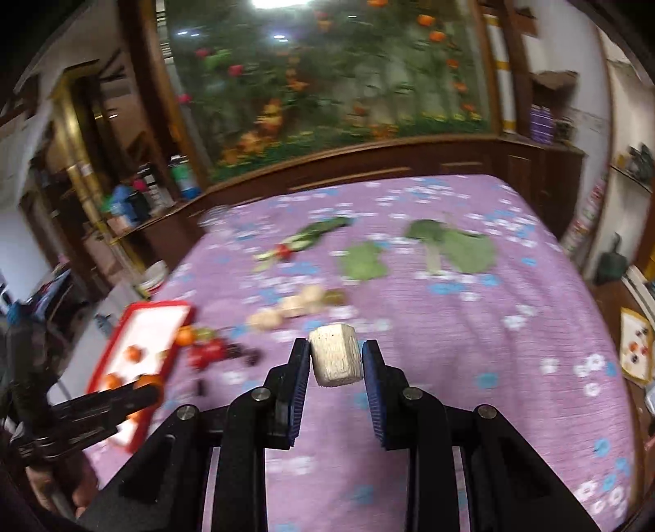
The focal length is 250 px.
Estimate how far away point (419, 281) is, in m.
0.350
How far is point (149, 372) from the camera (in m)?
0.326
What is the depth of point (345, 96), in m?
1.075
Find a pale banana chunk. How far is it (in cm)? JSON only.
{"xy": [335, 360], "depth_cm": 11.4}
